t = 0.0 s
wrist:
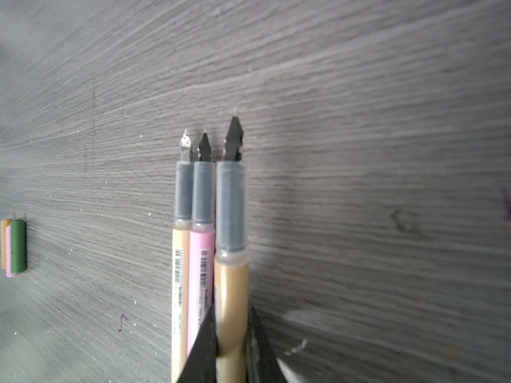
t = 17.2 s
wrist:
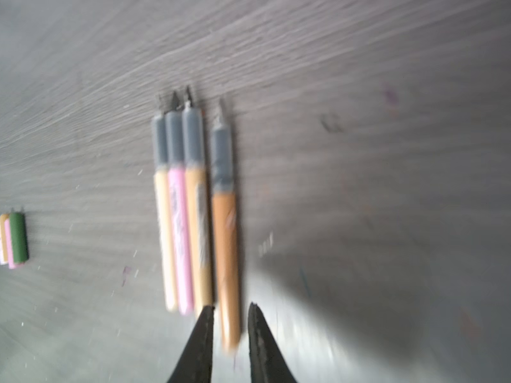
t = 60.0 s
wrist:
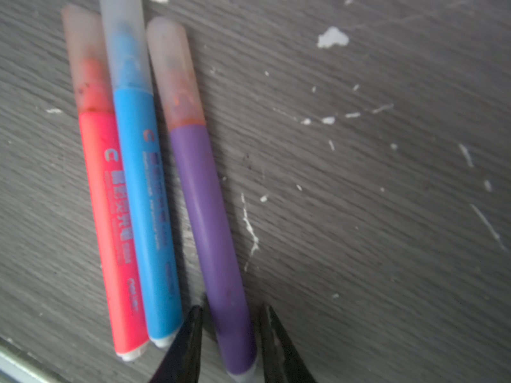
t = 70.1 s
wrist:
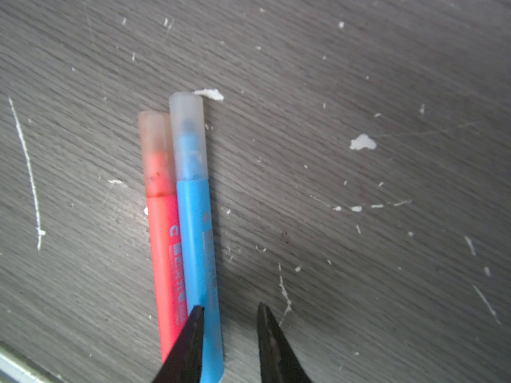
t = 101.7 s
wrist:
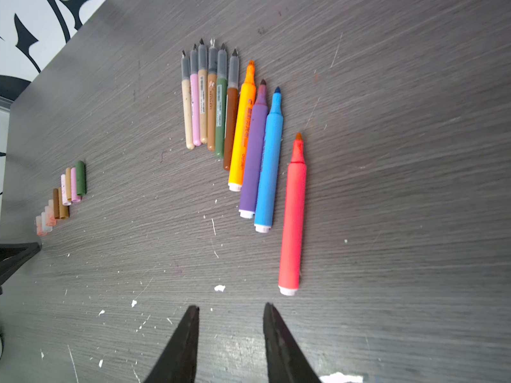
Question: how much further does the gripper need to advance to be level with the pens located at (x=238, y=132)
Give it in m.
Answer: 0.147m

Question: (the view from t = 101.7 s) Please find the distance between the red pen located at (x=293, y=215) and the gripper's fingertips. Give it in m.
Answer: 0.098m

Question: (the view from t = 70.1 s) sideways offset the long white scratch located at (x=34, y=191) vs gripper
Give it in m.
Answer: Left 0.109m

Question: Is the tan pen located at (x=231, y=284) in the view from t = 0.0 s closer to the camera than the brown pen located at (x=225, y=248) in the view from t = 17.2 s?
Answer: Yes

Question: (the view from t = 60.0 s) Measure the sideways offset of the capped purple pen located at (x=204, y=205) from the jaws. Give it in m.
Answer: Left 0.010m

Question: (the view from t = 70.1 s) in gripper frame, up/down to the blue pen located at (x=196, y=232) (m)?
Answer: Up 0.029m

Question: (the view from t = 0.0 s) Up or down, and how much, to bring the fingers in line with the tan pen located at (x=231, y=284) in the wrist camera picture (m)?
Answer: Up 0.027m

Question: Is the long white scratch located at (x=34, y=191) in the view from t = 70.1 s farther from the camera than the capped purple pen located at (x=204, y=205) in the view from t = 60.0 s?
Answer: Yes

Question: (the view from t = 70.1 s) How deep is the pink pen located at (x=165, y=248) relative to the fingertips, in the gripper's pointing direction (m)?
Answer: 0.016m

